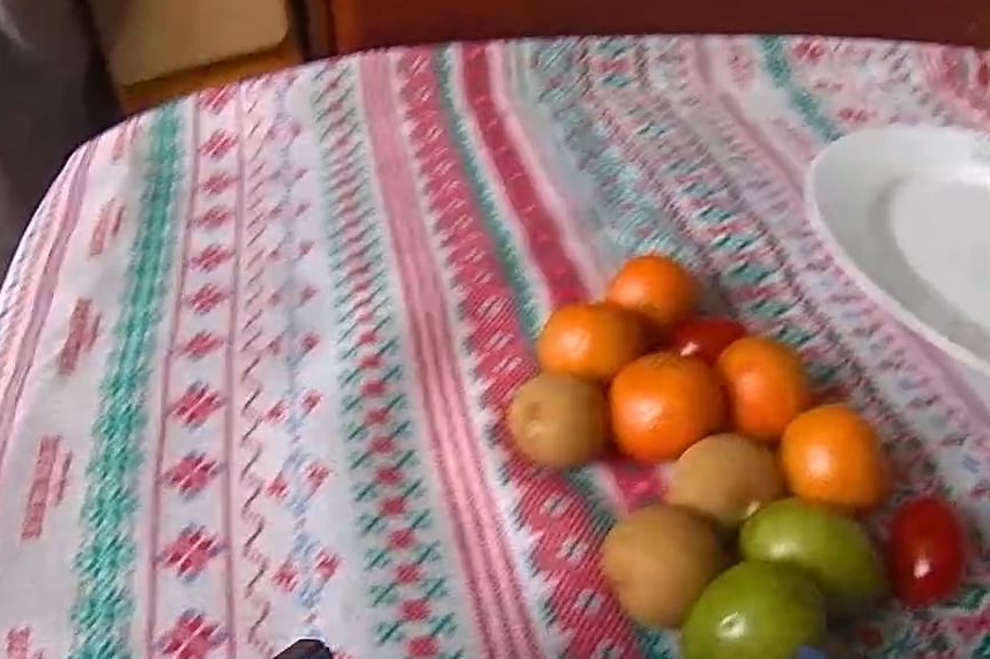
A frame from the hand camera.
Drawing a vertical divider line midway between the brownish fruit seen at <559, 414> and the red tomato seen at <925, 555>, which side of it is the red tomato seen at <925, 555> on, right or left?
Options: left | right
right
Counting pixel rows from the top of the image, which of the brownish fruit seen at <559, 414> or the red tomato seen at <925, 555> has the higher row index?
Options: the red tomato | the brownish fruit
the red tomato
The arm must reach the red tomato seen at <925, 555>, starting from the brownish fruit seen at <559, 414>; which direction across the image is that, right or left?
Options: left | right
right
